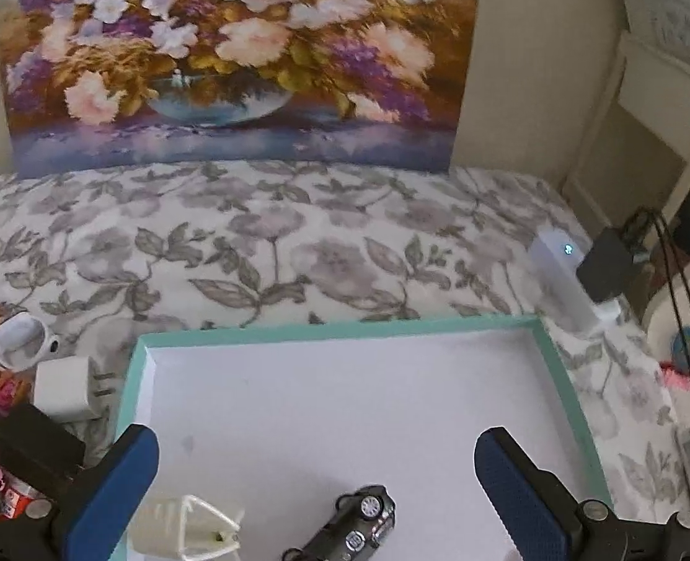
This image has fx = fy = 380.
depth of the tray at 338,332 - 24 cm
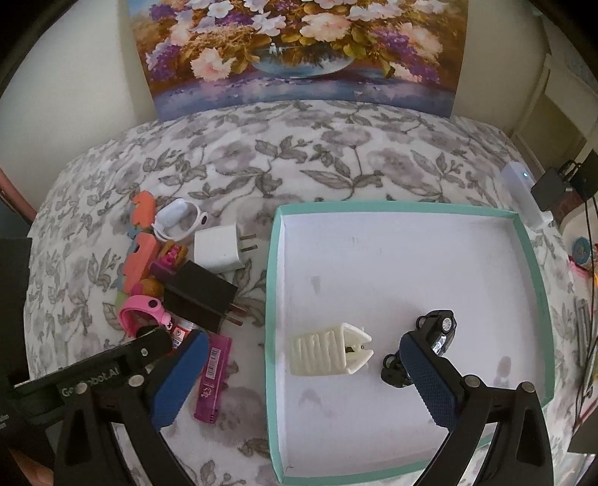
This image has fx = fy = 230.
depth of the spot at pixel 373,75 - 30 cm
